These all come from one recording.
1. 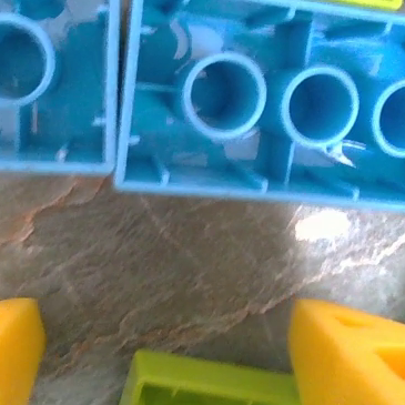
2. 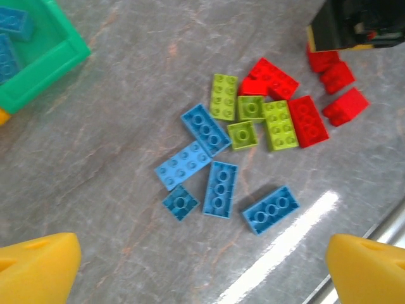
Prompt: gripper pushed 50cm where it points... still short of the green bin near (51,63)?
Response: no

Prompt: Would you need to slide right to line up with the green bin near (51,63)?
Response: no

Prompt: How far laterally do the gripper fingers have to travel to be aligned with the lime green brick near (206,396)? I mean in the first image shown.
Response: 0.9cm right

